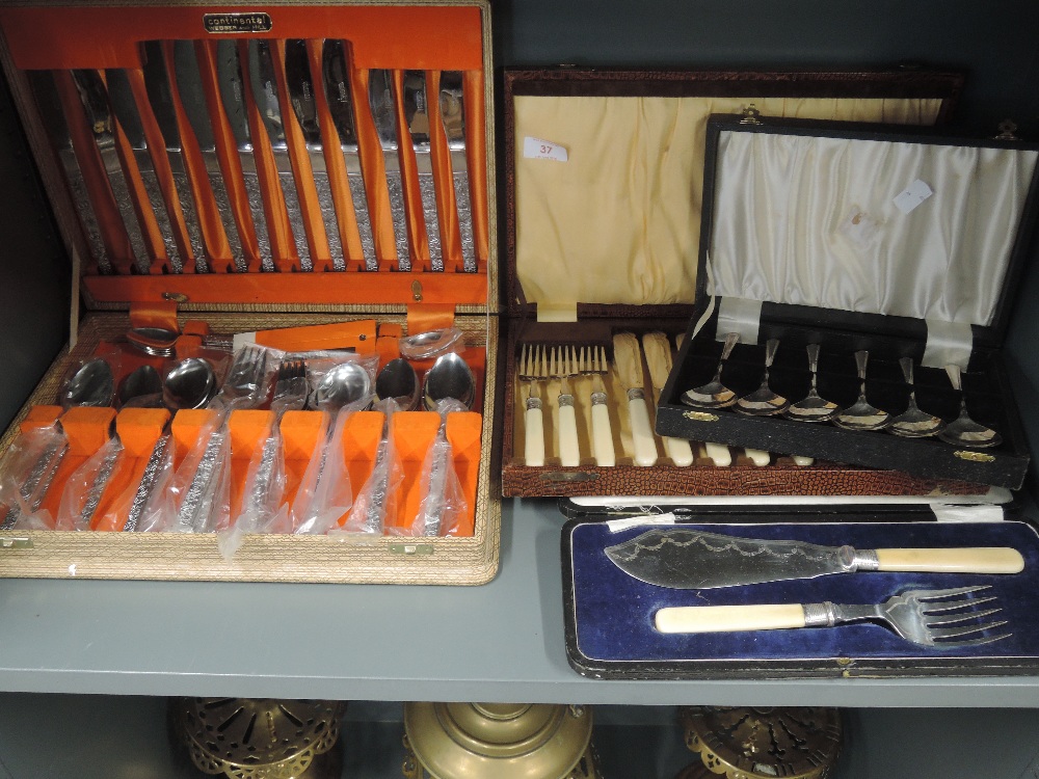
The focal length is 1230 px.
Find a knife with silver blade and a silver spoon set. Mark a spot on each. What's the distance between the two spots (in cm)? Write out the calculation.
Knife with silver blade: at (786, 559), depth ≈ 93.7 cm
Silver spoon set: at (844, 414), depth ≈ 97.9 cm
Gap in the image plane ≈ 12.3 cm
Depth gap = 97.9 − 93.7 = 4.2 cm
Straight-line distance = √(gap in the image plane² + depth gap²) = √(12.3² + 4.2²) = 13.0 cm
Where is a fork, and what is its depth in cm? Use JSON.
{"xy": [894, 613], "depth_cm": 89.3}
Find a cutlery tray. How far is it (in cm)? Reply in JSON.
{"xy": [646, 268], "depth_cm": 111.6}
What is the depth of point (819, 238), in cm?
105.1
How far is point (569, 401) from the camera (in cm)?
103.4
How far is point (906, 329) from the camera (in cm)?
104.5
